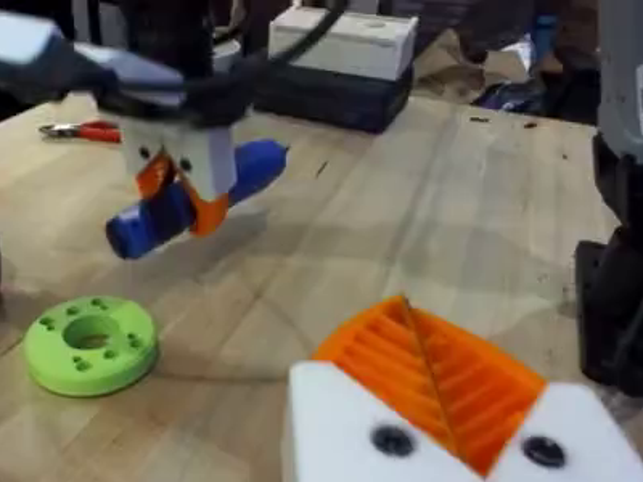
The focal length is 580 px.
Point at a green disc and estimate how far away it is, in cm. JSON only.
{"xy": [90, 339], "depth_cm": 42.0}
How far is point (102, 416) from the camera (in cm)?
36.9
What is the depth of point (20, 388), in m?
0.385
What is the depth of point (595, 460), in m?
0.110
